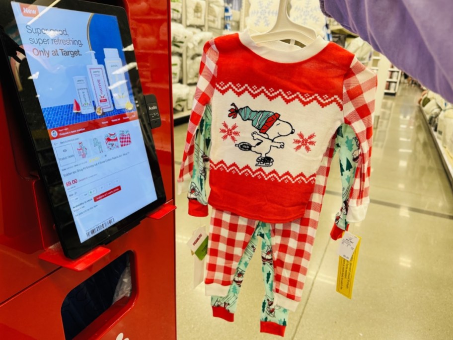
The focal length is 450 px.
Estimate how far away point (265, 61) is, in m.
0.82
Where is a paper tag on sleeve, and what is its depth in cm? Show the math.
Position in the image: (347, 272)
Edge pixels: (342, 295), (356, 236)
Size in the image = sqrt((356 - 342)^2 + (295 - 236)^2) = 61 px
Real size: about 12.4 cm
Distance from the camera = focal length * real size / size in the image = 450 * 12.4 / 61 = 91.5 cm
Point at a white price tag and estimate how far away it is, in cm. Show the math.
Position in the image: (347, 245)
Edge pixels: (343, 258), (351, 233)
Size in the image = sqrt((351 - 343)^2 + (258 - 233)^2) = 26 px
Real size: about 5.0 cm
Distance from the camera = focal length * real size / size in the image = 450 * 5.0 / 26 = 86.5 cm
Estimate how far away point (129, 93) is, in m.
0.69
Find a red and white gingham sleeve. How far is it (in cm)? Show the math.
Position in the image: (362, 128)
Edge pixels: (354, 57), (359, 221)
Size in the image = sqrt((359 - 354)^2 + (221 - 57)^2) = 164 px
Real size: about 29.4 cm
Distance from the camera = focal length * real size / size in the image = 450 * 29.4 / 164 = 80.7 cm
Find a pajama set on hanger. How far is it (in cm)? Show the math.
Position in the image: (275, 148)
Edge pixels: (275, 303), (291, 51)
Size in the image = sqrt((291 - 275)^2 + (303 - 51)^2) = 253 px
Real size: about 48.9 cm
Distance from the camera = focal length * real size / size in the image = 450 * 48.9 / 253 = 87.0 cm
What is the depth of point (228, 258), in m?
0.99
